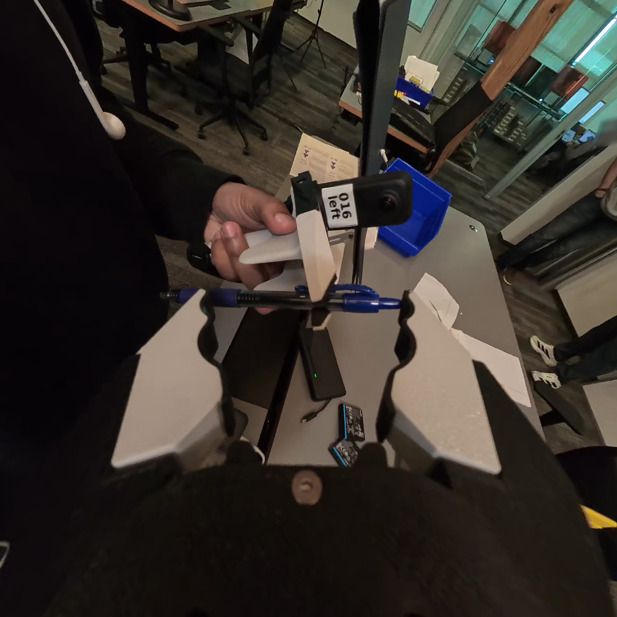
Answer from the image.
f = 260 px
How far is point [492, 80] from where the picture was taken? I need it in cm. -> Depth: 234.0cm.
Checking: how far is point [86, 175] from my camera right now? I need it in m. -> 0.182m from the camera.
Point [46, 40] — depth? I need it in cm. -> Looks like 15.3cm.
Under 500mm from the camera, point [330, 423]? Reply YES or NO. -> YES
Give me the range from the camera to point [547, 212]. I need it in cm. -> 285.8cm or so.
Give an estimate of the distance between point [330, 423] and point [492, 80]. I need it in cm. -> About 337.1cm, straight-line.
